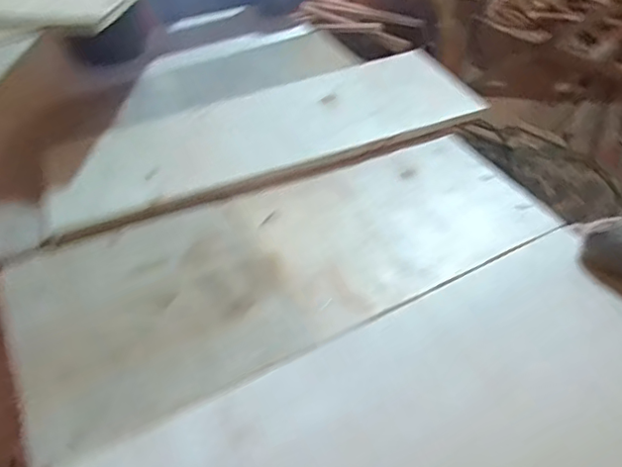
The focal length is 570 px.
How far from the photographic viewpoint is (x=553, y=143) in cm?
198.9

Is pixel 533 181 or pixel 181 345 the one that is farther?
pixel 533 181

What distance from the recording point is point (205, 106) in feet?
1.23

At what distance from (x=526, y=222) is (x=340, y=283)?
10.7 cm

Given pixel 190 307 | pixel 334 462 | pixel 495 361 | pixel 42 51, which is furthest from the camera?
pixel 42 51

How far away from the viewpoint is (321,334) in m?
0.25

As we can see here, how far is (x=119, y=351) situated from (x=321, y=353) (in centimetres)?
8.9

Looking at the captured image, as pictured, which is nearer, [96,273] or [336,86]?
[96,273]

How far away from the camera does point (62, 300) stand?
0.27m

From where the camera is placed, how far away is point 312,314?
260 millimetres

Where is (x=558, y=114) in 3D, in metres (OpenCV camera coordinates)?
(0.879, -0.424, 2.011)

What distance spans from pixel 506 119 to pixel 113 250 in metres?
1.99

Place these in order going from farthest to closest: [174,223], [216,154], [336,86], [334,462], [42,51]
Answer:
[42,51]
[336,86]
[216,154]
[174,223]
[334,462]

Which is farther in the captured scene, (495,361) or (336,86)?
(336,86)

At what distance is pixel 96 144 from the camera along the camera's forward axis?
34.6 centimetres

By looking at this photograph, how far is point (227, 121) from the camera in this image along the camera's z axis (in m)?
0.36

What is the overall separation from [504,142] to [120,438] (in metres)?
2.03

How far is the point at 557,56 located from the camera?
2052mm

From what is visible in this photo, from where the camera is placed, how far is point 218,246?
0.953 feet

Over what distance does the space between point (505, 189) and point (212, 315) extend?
0.570ft

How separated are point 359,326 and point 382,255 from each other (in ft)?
0.14

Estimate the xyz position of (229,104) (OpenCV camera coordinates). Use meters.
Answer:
(-0.054, -0.086, 0.376)

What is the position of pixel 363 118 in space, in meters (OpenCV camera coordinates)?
(0.034, -0.073, 0.358)
